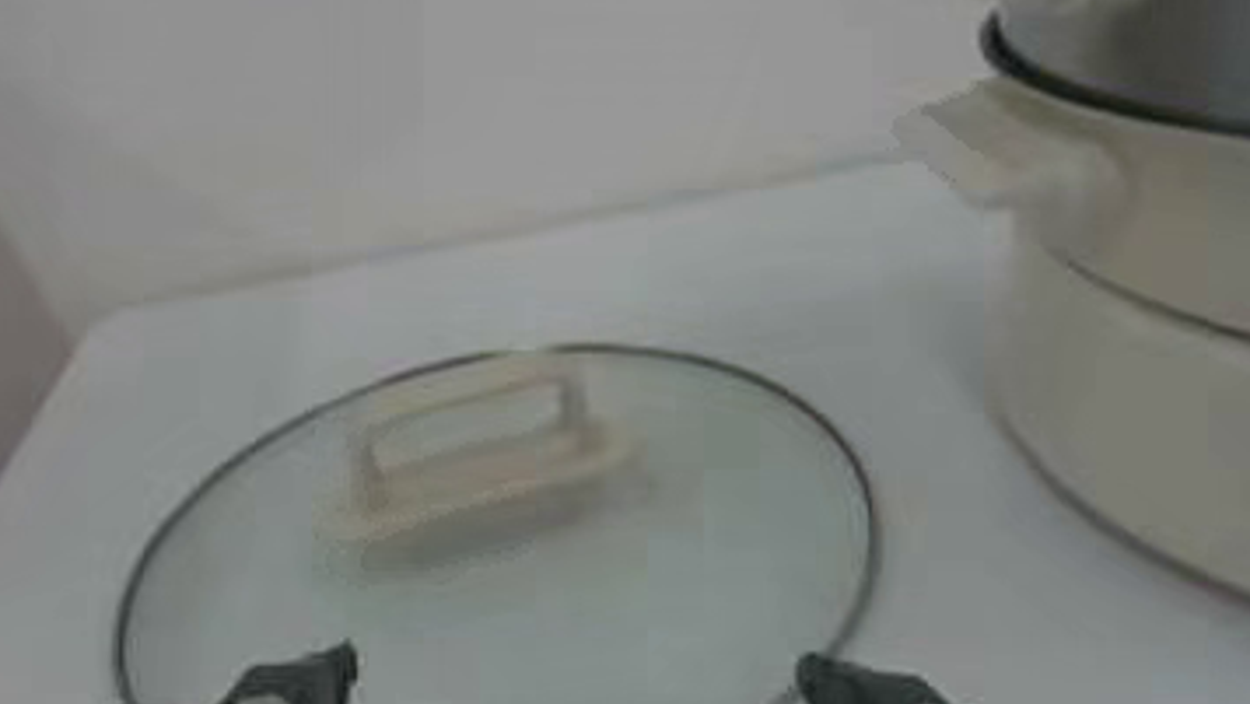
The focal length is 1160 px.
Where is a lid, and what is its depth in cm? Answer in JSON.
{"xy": [572, 527], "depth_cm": 43.4}
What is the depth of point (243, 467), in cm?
50.3
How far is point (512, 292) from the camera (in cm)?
62.1
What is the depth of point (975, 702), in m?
0.332
